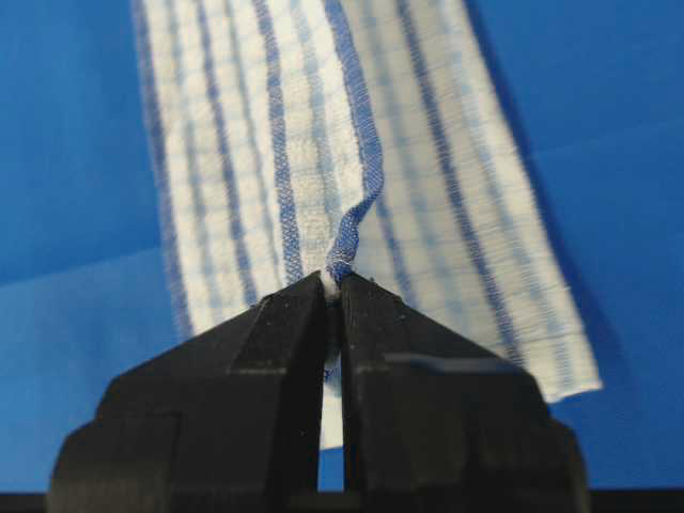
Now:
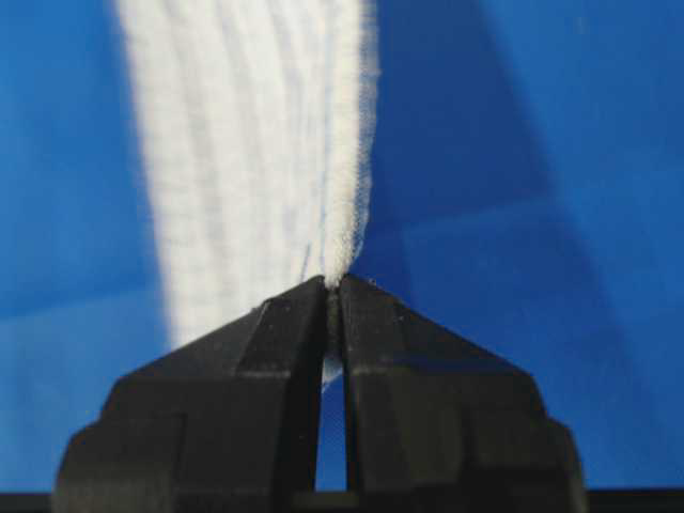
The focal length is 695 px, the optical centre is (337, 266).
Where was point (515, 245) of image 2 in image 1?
[656, 168]
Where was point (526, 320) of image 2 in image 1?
[672, 253]
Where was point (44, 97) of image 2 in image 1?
[120, 31]
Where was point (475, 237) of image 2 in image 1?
[607, 161]
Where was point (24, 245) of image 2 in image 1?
[103, 187]
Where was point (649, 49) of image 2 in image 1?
out of view
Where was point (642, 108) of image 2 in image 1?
out of view
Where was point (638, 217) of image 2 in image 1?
out of view
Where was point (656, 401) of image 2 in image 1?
out of view
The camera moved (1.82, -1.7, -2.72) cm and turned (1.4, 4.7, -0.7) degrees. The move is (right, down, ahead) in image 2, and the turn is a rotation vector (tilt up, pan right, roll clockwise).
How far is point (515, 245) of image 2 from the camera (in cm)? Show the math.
Same point in image 1: (656, 168)
Lens distortion: small
Without the rotation = (656, 168) rotated by (-1.4, -4.7, 0.7) degrees = (590, 192)
Disparity in x = 590 - 515 = 75 px
Pixels from centre = 590 - 337 = 253 px
Depth = (focal length * move right - pixels from centre * move ahead) / disparity = (695 * 1.82 - 253 * (-2.72)) / 75 = (1264.9 - (-688.16)) / 75 = 1953.06 / 75 = 26.0 cm
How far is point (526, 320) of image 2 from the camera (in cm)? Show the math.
Same point in image 1: (672, 253)
Lens distortion: small
Without the rotation = (672, 253) rotated by (-1.4, -4.7, 0.7) degrees = (604, 274)
Disparity in x = 604 - 526 = 78 px
Pixels from centre = 604 - 337 = 267 px
Depth = (focal length * move right - pixels from centre * move ahead) / disparity = (695 * 1.82 - 267 * (-2.72)) / 78 = (1264.9 - (-726.24)) / 78 = 1991.14 / 78 = 25.5 cm
